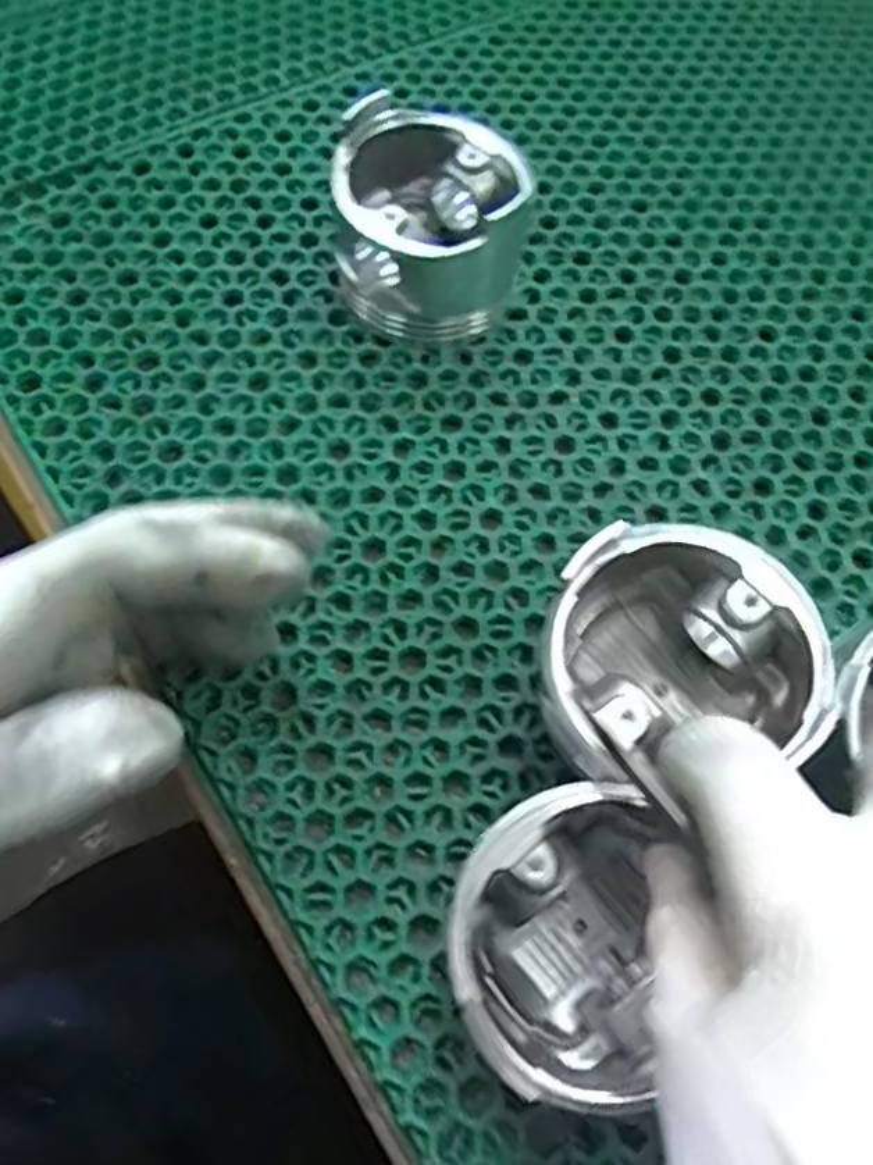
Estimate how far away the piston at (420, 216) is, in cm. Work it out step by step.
Edge pixels: (430, 110), (430, 345)
Physical size ≈ 8.7 cm
Size in the image = 345 − 110 = 235 px
Focal length ≈ 880 px
Depth = focal length × physical size ÷ size in the image = 880 × 8.7 ÷ 235 = 32.6 cm
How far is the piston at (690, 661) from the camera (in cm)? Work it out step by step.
Edge pixels: (542, 653), (831, 653)
Physical size ≈ 7.8 cm
Size in the image = 831 − 542 = 289 px
Depth = focal length × physical size ÷ size in the image = 880 × 7.8 ÷ 289 = 23.8 cm
